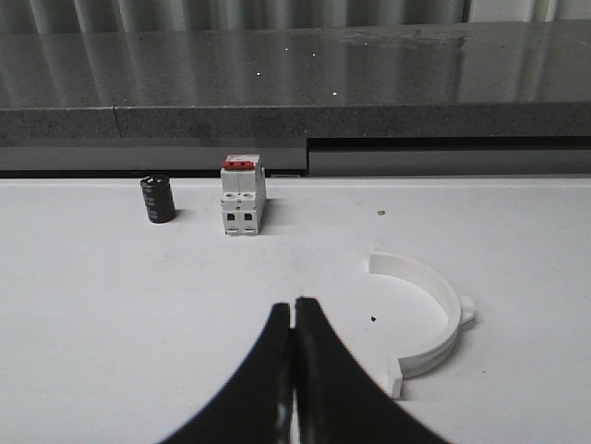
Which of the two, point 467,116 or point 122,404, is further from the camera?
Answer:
point 467,116
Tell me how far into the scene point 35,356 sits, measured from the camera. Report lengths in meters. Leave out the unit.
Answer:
0.339
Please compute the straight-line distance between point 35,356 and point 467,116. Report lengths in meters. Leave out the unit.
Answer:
0.472
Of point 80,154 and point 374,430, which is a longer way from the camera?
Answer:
point 80,154
